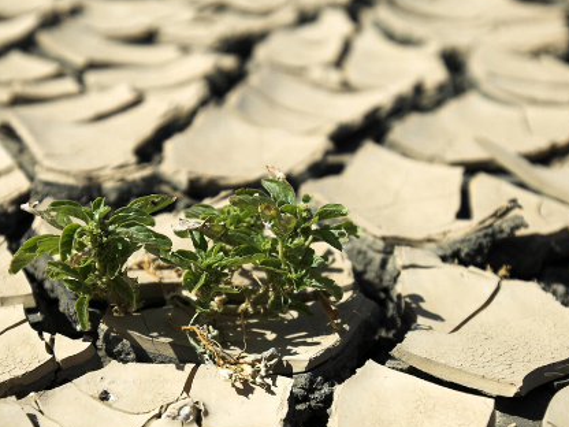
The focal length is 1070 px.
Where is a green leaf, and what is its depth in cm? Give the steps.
Position in the image: (145, 236)
Edges: (119, 229), (173, 244)
Apparent size = √((173 − 119)² + (244 − 229)²) = 56 px
Real size ≈ 2.6 cm
Distance = focal length × real size / apparent size = 1070 × 2.6 / 56 = 49.7 cm
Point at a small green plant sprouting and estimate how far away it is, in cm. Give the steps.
Position in the image: (207, 266)
Edges: (18, 252), (357, 236)
Apparent size = √((357 − 18)² + (252 − 236)²) = 339 px
Real size ≈ 16.1 cm
Distance = focal length × real size / apparent size = 1070 × 16.1 / 339 = 50.8 cm
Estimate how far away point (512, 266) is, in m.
0.60
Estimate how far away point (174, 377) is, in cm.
49.7
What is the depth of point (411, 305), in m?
0.55
